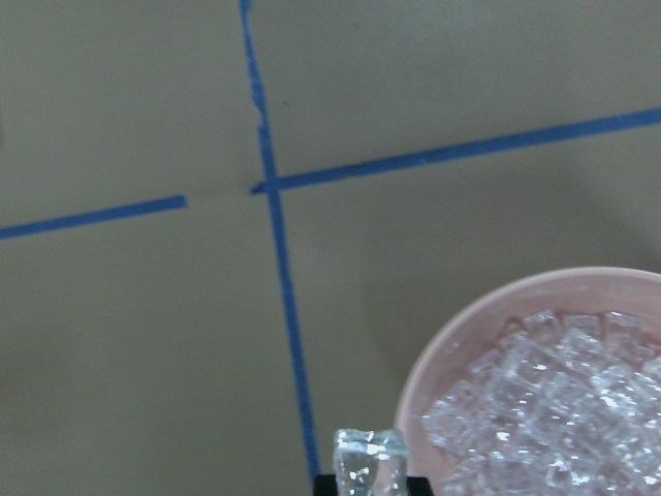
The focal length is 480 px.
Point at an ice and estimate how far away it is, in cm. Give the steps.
Location: (370, 457)
Endpoints: (335, 462), (406, 462)
Span in pixels = 406 - 335 = 71 px
True span: about 2.2 cm
Distance = focal length * true span / span in pixels = 480 * 2.2 / 71 = 14.9 cm
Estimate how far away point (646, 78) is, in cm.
31.1
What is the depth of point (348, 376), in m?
0.356
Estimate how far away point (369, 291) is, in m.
0.352
